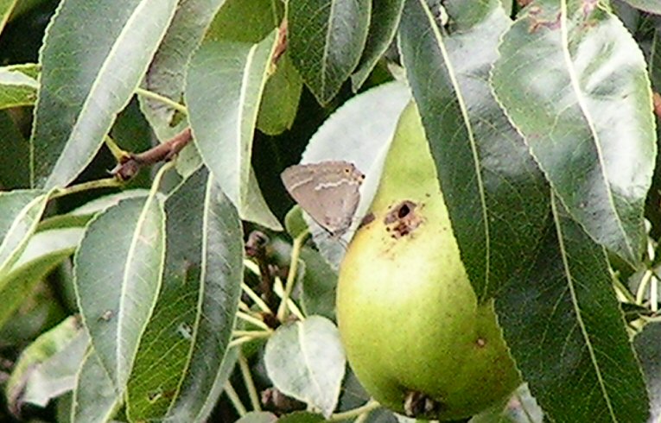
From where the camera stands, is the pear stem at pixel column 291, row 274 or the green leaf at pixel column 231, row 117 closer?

For the pear stem at pixel column 291, row 274 versus the green leaf at pixel column 231, row 117, closer to the camera is the green leaf.

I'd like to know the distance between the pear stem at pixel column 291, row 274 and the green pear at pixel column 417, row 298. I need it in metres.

Between the pear stem at pixel column 291, row 274 and the green pear at pixel column 417, row 298, the distance is 0.170 meters.

